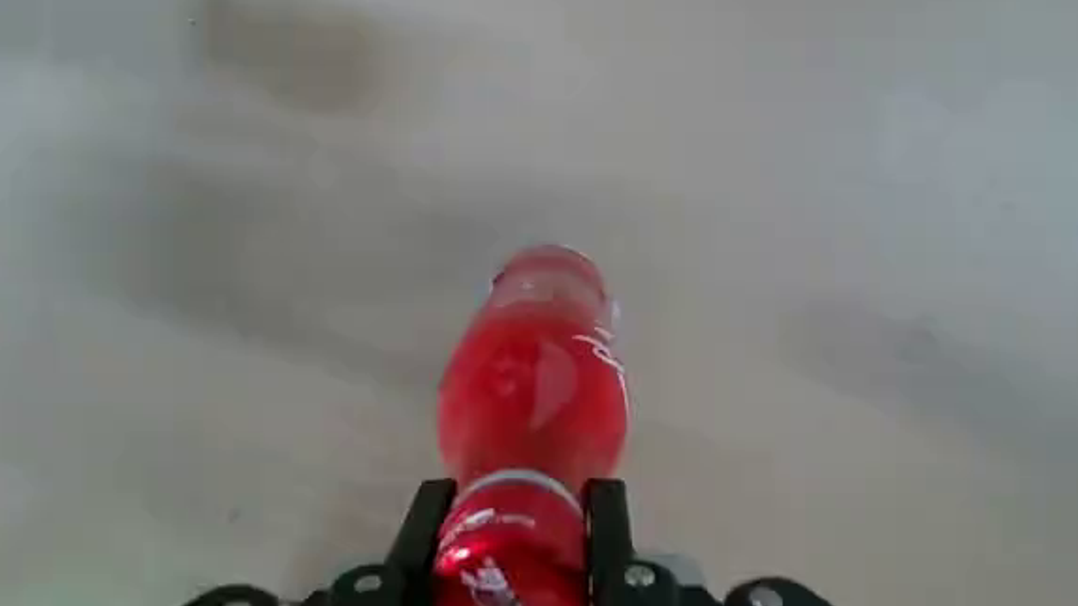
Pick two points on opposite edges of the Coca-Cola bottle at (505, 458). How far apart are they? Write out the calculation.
Real size ≈ 4.1 cm
Endpoints: (443, 457), (618, 462)
Size in pixels = √((618 - 443)² + (462 - 457)²) = 175 px
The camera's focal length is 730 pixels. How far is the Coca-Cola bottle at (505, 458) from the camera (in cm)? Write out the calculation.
Distance = focal length · real size / size in pixels = 730 · 4.1 / 175 = 17.1 cm
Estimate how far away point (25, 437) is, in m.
0.641
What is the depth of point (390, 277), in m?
0.547
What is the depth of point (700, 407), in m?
0.499
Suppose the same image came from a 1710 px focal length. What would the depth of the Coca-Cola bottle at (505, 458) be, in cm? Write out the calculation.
Distance = focal length · real size / size in pixels = 1710 · 4.1 / 175 = 40.1 cm
